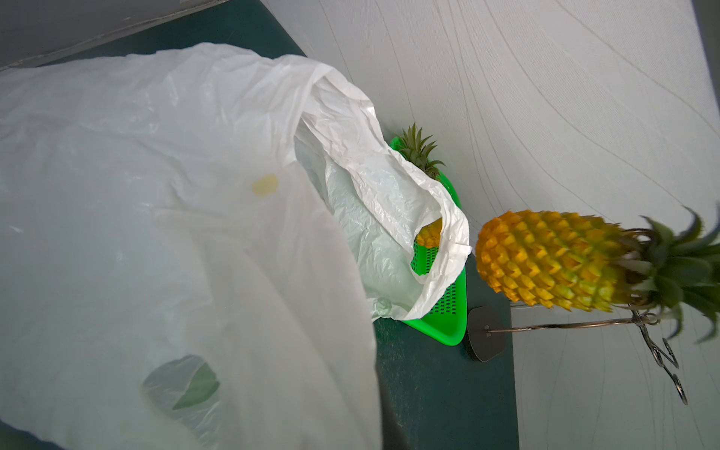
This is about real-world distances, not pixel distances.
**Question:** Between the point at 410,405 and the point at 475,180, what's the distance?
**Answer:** 51.6cm

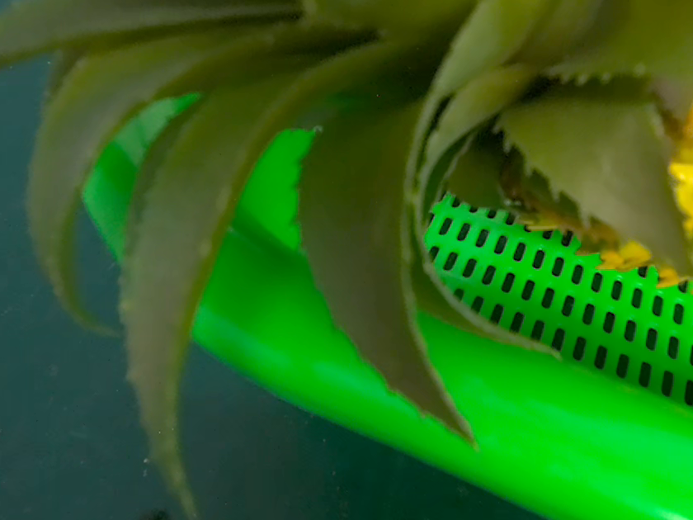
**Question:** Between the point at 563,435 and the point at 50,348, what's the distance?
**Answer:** 15.9cm

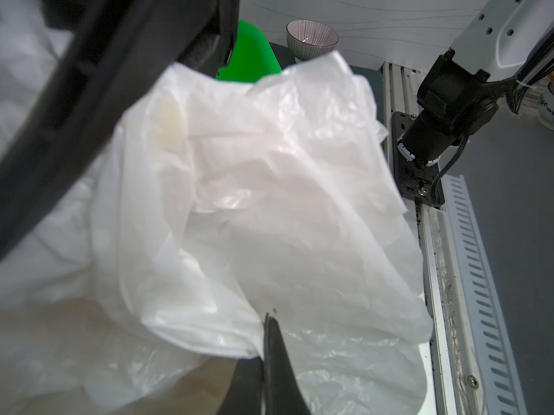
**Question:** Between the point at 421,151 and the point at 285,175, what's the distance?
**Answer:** 38.1cm

